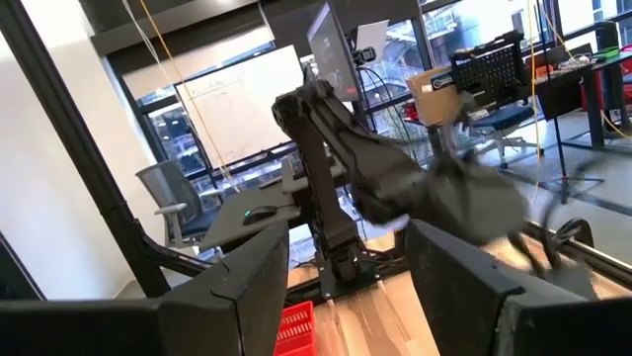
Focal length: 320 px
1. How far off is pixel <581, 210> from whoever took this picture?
2.05 meters.
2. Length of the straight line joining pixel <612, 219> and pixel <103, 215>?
2.48 meters.
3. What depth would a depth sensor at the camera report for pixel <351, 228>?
0.63 meters.
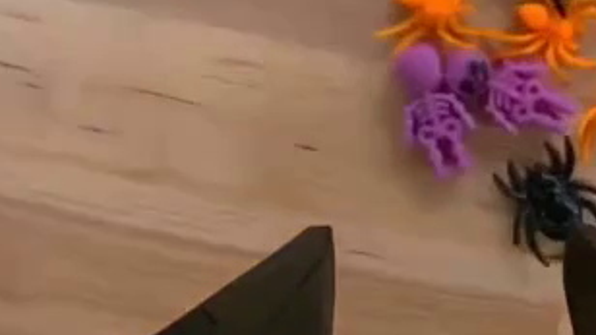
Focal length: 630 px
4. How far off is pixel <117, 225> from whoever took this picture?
0.19 meters.
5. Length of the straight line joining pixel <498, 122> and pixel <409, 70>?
0.03 meters.
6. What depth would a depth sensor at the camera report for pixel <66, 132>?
0.18 meters.
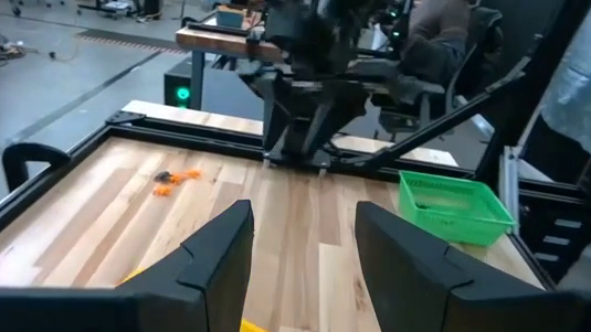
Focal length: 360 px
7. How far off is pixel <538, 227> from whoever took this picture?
0.72 meters.
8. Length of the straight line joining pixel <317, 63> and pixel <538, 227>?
0.62 meters.
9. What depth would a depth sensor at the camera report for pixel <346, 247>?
0.52 meters.
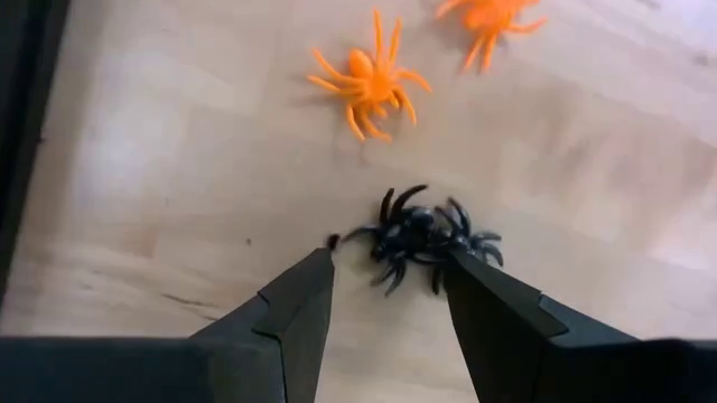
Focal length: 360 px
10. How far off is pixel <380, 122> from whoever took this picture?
0.10 meters.
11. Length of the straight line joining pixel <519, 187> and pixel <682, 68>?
0.07 meters.
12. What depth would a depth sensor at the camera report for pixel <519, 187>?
0.11 meters.
